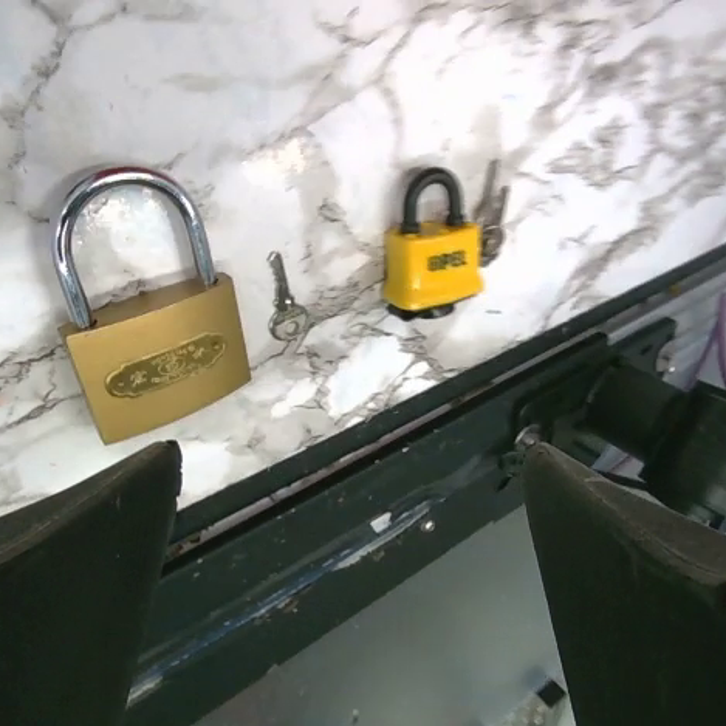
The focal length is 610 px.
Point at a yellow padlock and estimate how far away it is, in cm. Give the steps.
Pixel: (431, 256)
Edges: (433, 167), (433, 316)
Size in pixels = 316 - 167 = 149 px
Physical size: about 6.9 cm
Depth = focal length * physical size / size in pixels = 610 * 6.9 / 149 = 28.2 cm
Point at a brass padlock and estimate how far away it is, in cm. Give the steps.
Pixel: (160, 355)
Edges: (96, 173), (186, 414)
Size in pixels = sqrt((186 - 96)^2 + (414 - 173)^2) = 257 px
Physical size: about 9.7 cm
Depth = focal length * physical size / size in pixels = 610 * 9.7 / 257 = 23.0 cm
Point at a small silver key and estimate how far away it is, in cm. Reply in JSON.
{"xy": [290, 318], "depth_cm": 28.1}
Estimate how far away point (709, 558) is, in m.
0.08
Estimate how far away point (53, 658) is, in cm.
9.2
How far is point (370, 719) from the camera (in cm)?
51.2
